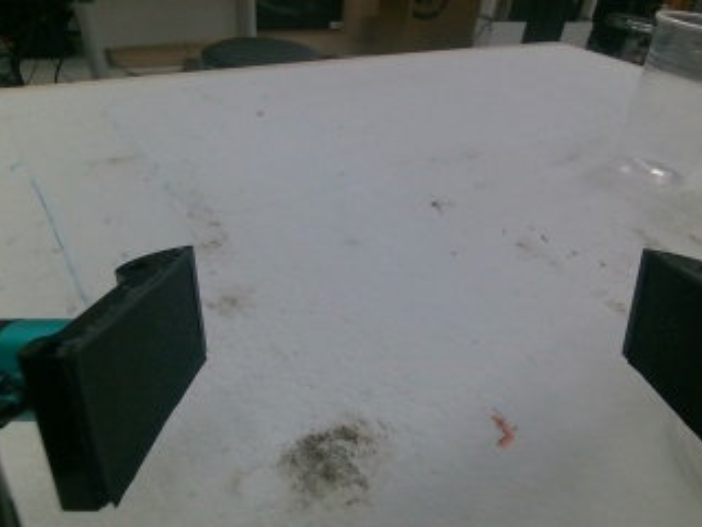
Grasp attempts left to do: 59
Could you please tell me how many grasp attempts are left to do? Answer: There are 59 grasp attempts left to do.
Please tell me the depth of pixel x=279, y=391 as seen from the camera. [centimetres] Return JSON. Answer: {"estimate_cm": 15.3}
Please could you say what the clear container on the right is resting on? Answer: The white tabletop.
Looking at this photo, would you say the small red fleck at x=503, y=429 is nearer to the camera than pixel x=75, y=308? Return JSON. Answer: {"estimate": true}
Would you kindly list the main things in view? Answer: In view are two black gripper fingers, a white tabletop with dark smudges, a small reddish fleck, a clear container and some background furniture.
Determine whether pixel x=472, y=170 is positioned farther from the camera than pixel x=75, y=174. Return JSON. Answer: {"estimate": true}
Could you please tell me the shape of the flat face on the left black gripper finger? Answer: It is a flat, roughly rectangular face.
